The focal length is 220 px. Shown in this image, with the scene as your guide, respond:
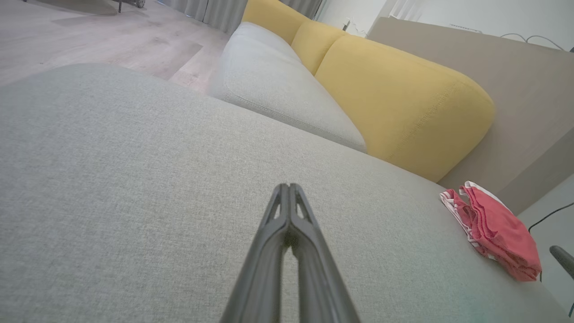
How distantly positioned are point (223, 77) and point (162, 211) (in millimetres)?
595

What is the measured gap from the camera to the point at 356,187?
1.231 ft

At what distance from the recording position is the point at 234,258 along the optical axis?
0.19m

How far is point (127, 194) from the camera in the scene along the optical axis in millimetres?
191

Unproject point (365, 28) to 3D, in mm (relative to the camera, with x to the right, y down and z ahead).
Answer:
(649, -1174, 1779)

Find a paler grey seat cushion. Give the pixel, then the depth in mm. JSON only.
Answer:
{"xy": [269, 80], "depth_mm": 734}

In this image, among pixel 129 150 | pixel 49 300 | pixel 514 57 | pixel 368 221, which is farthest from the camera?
pixel 514 57

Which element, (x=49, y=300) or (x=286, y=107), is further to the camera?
(x=286, y=107)

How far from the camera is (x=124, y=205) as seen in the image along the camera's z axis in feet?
0.60

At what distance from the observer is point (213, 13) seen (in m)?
3.06

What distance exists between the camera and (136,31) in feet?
5.26

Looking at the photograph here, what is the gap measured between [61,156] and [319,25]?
2313 mm

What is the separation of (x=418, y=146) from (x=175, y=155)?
0.77m

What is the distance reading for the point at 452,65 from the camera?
0.98m

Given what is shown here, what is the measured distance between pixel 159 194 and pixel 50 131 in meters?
0.13

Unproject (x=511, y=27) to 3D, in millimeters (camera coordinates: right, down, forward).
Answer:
(1124, -719, 1017)

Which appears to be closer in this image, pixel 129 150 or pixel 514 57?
pixel 129 150

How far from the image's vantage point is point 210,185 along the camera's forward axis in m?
0.24

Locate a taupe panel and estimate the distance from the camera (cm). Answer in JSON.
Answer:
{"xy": [516, 89], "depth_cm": 71.7}
